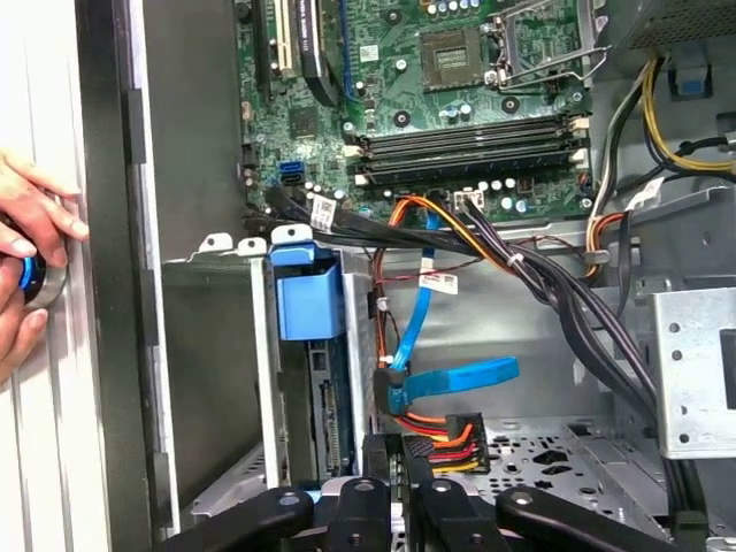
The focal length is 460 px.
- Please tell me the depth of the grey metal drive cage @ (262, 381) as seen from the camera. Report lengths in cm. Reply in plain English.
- The grey metal drive cage @ (262, 381) appears at a camera distance of 19.6 centimeters.
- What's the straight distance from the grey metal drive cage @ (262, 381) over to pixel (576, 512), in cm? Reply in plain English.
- The Euclidean distance from the grey metal drive cage @ (262, 381) to pixel (576, 512) measures 13.1 centimeters.
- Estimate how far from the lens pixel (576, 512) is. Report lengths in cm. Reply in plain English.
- The estimated depth of pixel (576, 512) from the camera is 10.3 centimeters.
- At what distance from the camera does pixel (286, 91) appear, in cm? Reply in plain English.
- From the lens, pixel (286, 91) is about 34.0 centimeters away.
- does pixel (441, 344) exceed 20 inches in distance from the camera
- nope
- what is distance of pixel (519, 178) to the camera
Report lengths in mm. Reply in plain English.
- Measured from the camera, pixel (519, 178) is 306 millimeters away.
